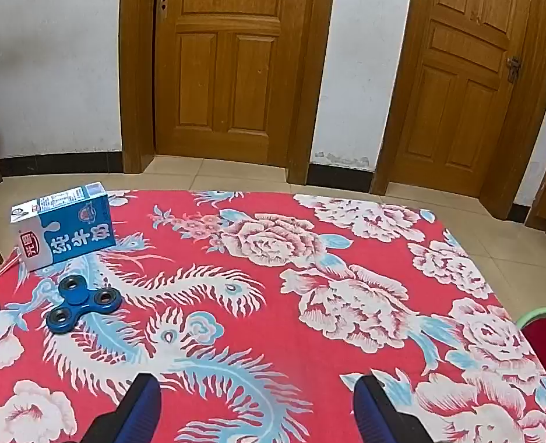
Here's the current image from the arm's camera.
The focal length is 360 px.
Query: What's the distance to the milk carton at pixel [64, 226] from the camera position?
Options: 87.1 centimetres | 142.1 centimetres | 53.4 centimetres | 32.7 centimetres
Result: 32.7 centimetres
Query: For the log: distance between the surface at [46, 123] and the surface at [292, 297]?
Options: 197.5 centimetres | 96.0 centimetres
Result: 197.5 centimetres
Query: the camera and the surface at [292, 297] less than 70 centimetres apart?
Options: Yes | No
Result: Yes
